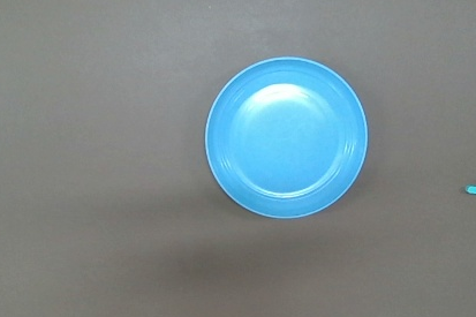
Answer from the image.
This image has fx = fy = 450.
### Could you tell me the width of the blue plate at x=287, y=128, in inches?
7.7 in

